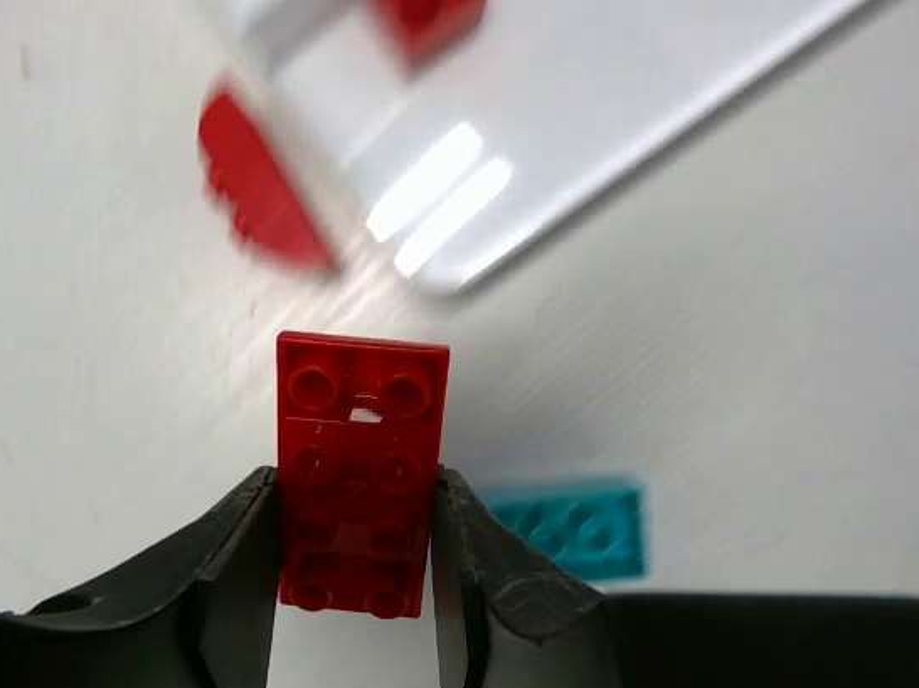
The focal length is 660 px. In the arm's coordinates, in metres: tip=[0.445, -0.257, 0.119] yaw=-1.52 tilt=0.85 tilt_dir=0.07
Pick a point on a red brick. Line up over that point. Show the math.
Red brick: pixel (362, 423)
Going straight down, the gripper lands at: (357, 484)
Gap right in the picture: about 0.003 m
Gap up in the picture: about 0.015 m
Picture right, in the arm's axes = (cos(yaw), sin(yaw)) = (cos(-1.52), sin(-1.52)) = (0.051, -0.999)
Picture up, in the arm's axes = (-sin(yaw), cos(yaw)) = (0.999, 0.051)
Move = gap right * picture right + gap up * picture up = 0.003 * (0.051, -0.999) + 0.015 * (0.999, 0.051) = (0.015, -0.002) m
Target = tip + move = (0.445, -0.257) + (0.015, -0.002) = (0.460, -0.259) m
Distance to move = sqrt(0.015^2 + (-0.002)^2) = 0.015 m
Lined up to begin with (within 0.02 m)? 0.015 < 0.02, so yes
